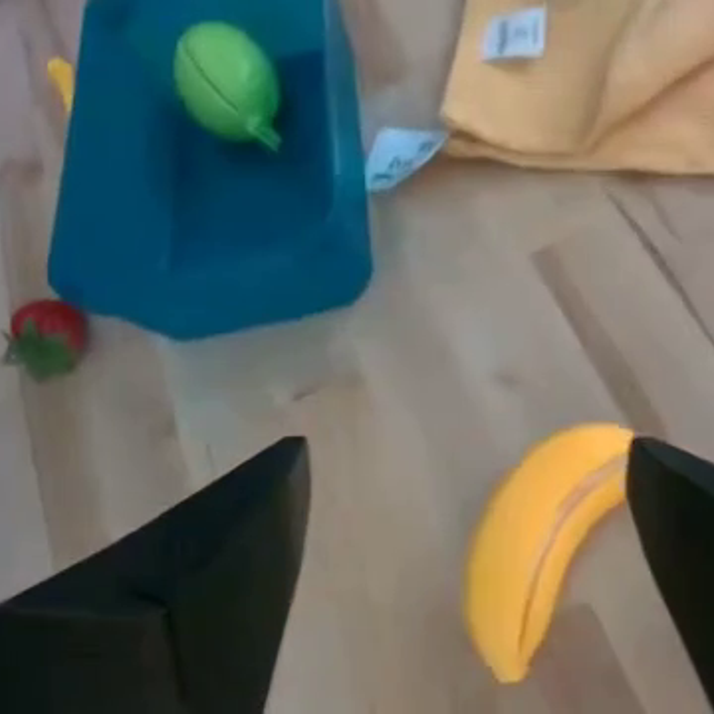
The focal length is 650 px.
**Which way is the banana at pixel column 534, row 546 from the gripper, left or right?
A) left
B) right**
B

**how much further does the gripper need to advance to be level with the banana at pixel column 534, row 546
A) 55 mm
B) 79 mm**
B

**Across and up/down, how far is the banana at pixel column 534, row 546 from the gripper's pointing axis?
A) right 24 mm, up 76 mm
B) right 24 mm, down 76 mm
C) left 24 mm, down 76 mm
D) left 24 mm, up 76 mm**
B

